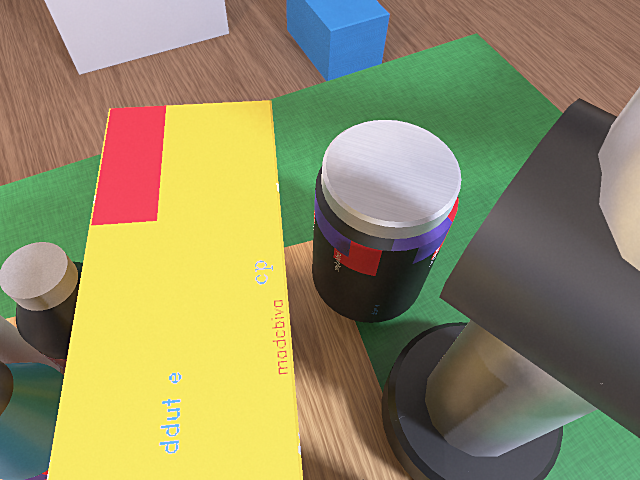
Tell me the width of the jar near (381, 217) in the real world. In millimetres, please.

approx. 76 mm

